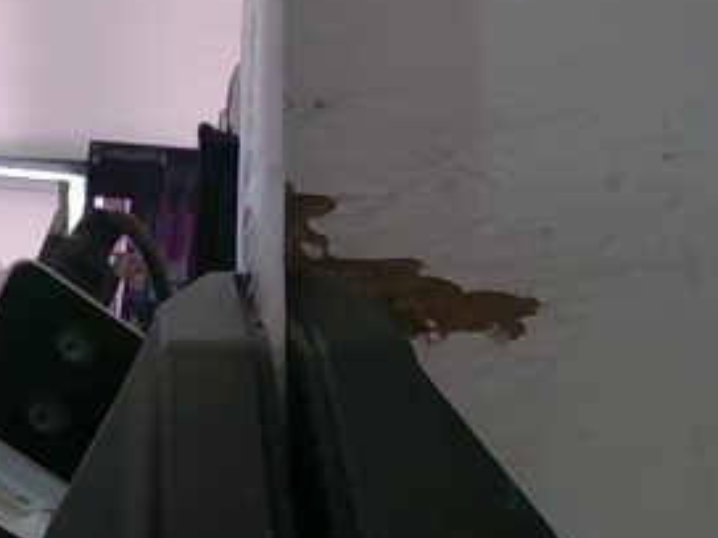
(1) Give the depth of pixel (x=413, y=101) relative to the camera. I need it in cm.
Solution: 12.0 centimeters
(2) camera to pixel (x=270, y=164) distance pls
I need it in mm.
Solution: 92 millimeters
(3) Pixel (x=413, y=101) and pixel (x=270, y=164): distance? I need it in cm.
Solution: 3.3 centimeters
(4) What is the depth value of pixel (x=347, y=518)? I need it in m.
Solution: 0.067 meters
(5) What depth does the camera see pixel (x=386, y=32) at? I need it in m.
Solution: 0.121 meters
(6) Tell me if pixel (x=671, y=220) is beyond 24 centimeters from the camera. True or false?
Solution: false
